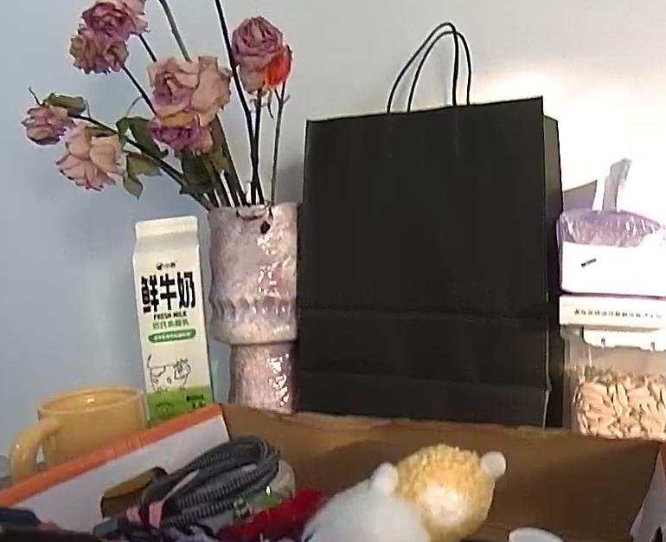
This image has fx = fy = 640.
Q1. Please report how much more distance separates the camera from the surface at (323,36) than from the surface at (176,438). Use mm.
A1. 332 millimetres

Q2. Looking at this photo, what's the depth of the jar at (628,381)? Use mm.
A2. 504 millimetres

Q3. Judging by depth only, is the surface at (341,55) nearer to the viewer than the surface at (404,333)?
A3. Nope

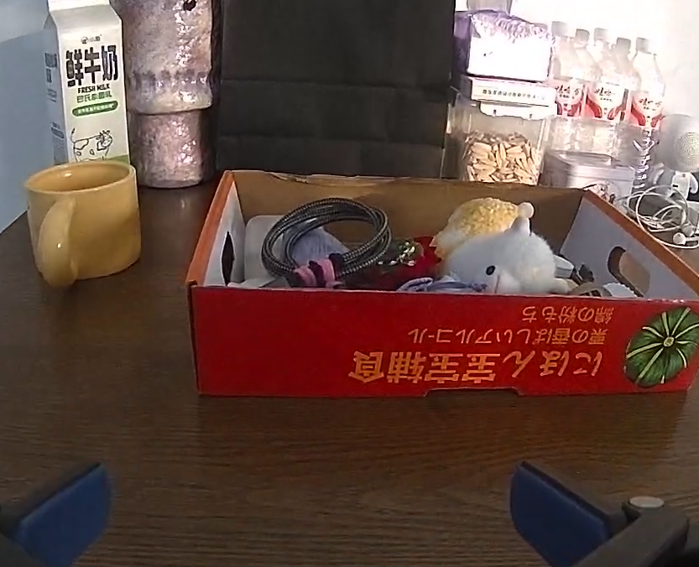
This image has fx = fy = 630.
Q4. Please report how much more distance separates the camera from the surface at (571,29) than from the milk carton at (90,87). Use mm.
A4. 131 millimetres

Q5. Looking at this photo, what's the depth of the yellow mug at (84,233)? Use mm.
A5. 457 millimetres

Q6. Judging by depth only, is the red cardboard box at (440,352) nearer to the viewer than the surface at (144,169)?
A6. Yep

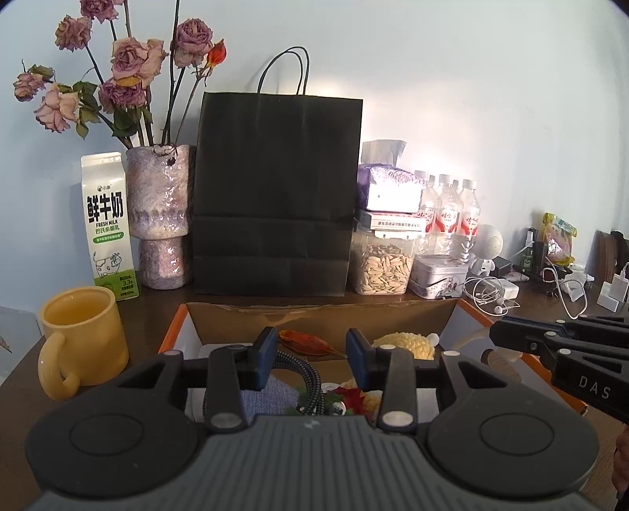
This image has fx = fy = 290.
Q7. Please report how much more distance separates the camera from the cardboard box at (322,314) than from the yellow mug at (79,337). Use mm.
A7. 105 millimetres

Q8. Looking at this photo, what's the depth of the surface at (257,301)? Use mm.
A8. 463 millimetres

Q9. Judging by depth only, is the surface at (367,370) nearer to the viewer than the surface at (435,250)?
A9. Yep

